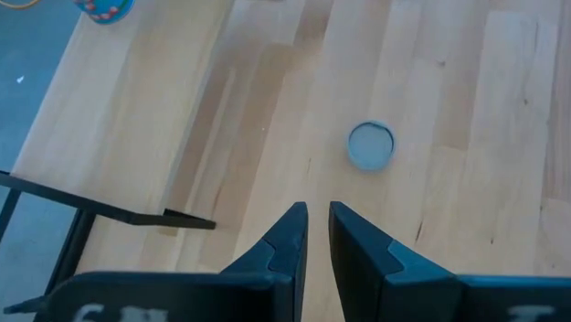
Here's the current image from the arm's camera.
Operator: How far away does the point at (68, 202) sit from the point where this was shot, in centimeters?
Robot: 28.3 centimeters
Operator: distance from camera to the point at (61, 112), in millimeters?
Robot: 350 millimeters
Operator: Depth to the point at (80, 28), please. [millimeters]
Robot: 376 millimeters
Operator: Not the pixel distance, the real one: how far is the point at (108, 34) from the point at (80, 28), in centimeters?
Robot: 4.3 centimeters
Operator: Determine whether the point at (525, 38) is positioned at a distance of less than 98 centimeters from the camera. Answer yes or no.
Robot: Yes
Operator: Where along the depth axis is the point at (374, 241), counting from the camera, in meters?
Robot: 0.073 meters
